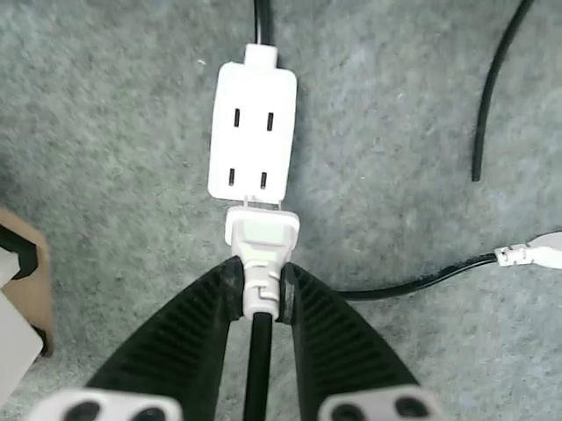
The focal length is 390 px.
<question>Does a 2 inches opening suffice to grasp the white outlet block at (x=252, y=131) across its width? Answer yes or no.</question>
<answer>yes</answer>
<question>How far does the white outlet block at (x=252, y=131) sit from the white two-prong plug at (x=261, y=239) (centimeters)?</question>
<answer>roughly 3.9 centimeters</answer>
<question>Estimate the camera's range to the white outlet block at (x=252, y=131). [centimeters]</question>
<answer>roughly 14.2 centimeters</answer>
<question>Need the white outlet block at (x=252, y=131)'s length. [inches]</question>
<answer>roughly 2.2 inches</answer>
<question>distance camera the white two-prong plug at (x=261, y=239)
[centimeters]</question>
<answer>roughly 13.6 centimeters</answer>
